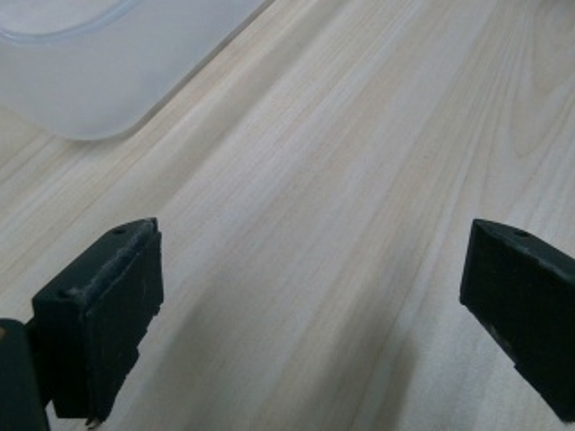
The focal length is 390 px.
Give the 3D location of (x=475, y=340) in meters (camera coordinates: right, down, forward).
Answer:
(0.058, 0.038, 0.120)

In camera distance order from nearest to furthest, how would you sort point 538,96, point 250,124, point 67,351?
point 67,351
point 250,124
point 538,96

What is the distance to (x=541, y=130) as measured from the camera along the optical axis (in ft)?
0.540

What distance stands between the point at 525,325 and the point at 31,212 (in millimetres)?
145

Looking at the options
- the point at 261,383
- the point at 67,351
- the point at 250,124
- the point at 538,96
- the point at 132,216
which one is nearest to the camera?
the point at 67,351

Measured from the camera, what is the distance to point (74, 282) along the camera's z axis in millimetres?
64

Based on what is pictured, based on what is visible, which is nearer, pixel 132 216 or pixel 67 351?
pixel 67 351

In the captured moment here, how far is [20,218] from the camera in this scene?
0.419 feet

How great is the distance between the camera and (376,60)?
178 mm

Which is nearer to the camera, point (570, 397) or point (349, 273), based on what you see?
point (570, 397)

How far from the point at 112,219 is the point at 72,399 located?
0.249ft

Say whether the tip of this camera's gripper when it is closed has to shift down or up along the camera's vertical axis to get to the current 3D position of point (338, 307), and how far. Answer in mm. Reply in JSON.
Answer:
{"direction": "down", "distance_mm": 21}

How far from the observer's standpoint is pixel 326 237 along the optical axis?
5.24 inches

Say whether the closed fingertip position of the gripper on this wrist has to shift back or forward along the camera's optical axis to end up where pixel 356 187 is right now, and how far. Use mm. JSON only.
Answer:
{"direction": "forward", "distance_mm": 30}

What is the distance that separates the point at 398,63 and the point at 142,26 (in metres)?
0.114

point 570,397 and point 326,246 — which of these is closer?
point 570,397

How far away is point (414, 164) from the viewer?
0.151m

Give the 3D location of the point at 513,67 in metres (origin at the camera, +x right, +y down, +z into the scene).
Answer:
(0.105, -0.069, 0.182)

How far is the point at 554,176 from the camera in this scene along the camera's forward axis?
0.502 ft

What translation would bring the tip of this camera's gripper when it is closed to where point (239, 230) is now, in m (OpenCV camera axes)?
(-0.023, -0.002, 0.018)

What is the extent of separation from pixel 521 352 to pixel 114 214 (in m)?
0.121

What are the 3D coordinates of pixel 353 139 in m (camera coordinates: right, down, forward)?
(0.026, -0.030, 0.155)

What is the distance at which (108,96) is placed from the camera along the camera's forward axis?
0.123 m

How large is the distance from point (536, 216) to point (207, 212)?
11.9cm

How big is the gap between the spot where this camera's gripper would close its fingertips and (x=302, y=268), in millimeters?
17

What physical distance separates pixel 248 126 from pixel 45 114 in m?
0.070

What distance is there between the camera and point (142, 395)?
106 millimetres
